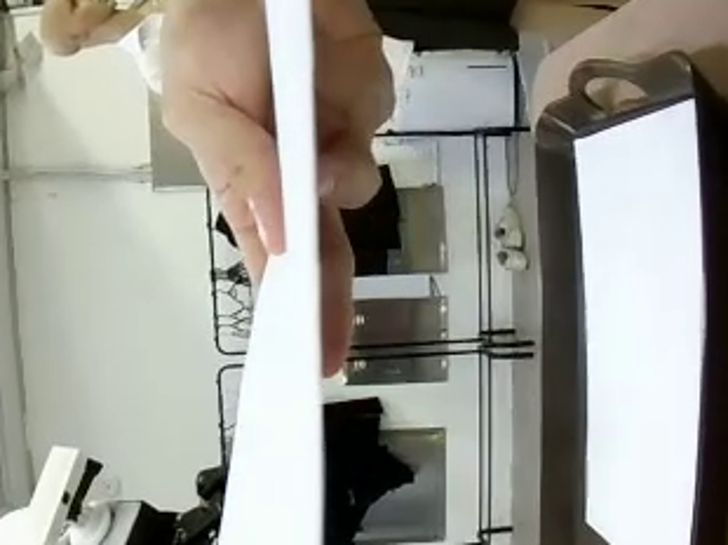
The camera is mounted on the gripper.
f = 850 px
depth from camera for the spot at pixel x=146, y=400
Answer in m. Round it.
4.66 m
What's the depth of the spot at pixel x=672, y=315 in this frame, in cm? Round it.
48 cm
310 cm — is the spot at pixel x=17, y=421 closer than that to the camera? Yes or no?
no
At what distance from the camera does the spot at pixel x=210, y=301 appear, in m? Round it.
4.64 m
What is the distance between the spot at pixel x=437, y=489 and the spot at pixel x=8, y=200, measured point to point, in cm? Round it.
306 cm
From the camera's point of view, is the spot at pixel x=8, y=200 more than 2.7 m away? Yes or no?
yes
